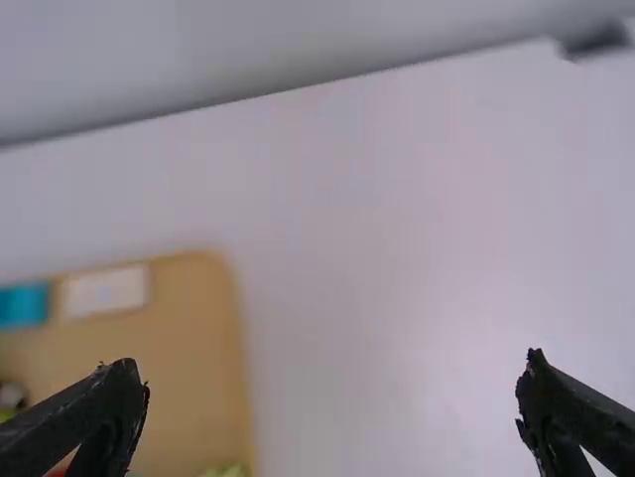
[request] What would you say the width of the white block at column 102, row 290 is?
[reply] Best guess: 3.5 cm.
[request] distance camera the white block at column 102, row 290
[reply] Its depth is about 30.6 cm.
